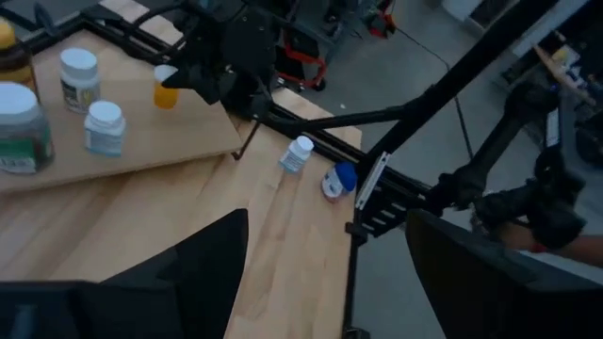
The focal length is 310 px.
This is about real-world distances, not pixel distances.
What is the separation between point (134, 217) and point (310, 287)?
1.090ft

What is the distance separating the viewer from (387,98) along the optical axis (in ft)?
10.223

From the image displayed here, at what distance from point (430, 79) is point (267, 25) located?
413.8 centimetres

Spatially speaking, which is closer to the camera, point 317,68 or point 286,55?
point 286,55

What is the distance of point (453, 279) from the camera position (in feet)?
0.261

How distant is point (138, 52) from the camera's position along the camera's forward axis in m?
0.692

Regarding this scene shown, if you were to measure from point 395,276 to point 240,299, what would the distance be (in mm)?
1538

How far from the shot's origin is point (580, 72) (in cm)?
464.4

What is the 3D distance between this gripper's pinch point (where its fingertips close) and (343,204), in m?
0.637

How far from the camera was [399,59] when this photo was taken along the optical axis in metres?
3.910

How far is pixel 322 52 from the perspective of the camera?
96.64 inches

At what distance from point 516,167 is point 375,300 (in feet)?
10.090

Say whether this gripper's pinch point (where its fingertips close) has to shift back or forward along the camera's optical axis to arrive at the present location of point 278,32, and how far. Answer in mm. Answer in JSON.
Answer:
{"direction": "forward", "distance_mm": 339}

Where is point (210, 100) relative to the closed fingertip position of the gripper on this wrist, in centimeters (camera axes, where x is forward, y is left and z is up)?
(35.7, 15.3, 13.0)

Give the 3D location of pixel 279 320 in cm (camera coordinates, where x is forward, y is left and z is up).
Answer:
(51.2, 4.1, -24.9)

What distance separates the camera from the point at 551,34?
4957 mm

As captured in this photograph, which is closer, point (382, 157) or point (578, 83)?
point (382, 157)

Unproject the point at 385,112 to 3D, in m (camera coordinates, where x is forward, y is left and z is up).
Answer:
(0.686, -0.185, 0.135)

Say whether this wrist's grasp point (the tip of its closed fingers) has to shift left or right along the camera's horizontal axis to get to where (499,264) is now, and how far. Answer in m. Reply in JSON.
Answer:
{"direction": "right", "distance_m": 0.033}

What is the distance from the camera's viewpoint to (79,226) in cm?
44.9

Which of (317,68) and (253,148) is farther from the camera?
(317,68)

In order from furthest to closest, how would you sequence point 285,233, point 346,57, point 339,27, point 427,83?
point 427,83
point 346,57
point 339,27
point 285,233

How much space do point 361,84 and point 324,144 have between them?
2401mm

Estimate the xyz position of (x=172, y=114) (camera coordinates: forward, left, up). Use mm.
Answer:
(588, 253, 113)

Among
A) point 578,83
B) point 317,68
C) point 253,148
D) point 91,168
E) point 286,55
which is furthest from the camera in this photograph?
point 578,83

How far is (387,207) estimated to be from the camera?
886mm

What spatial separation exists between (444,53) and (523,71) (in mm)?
1659
